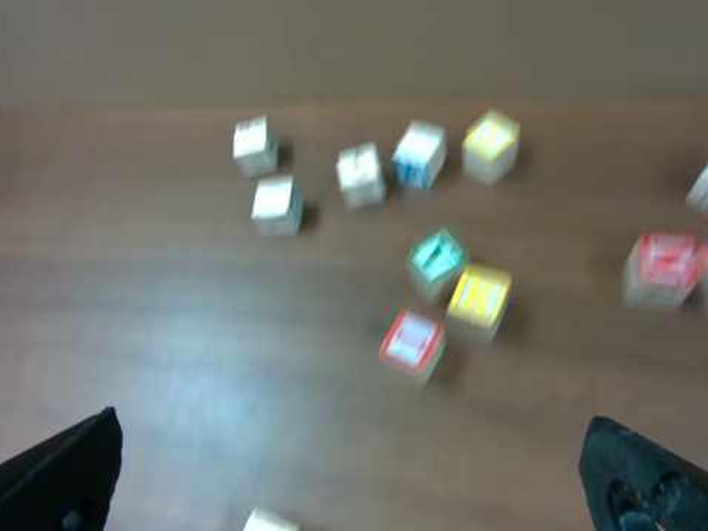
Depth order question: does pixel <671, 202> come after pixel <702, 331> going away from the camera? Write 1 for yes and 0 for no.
1
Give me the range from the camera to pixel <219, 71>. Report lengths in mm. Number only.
467
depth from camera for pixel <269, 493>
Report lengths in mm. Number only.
303
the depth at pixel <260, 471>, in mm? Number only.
311
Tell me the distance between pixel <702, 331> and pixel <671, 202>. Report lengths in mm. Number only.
96
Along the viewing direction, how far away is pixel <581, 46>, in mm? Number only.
366
